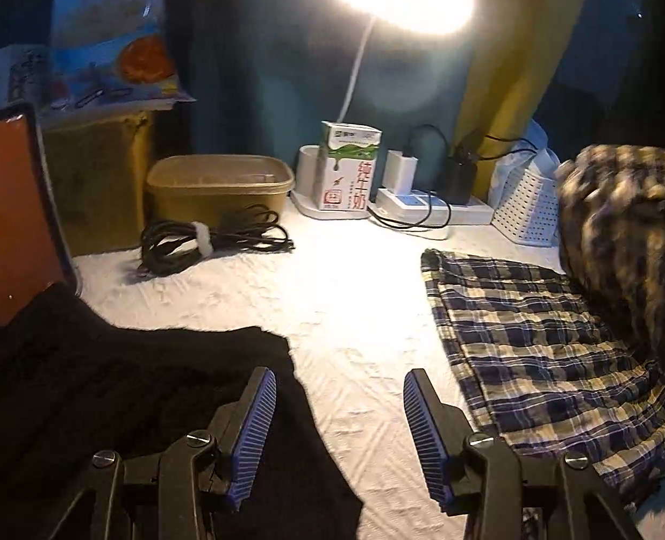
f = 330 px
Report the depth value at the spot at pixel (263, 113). Around 37.8 centimetres.
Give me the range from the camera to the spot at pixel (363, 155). That's 37.6 centimetres.
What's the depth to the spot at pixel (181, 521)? Roughly 4.6 centimetres.
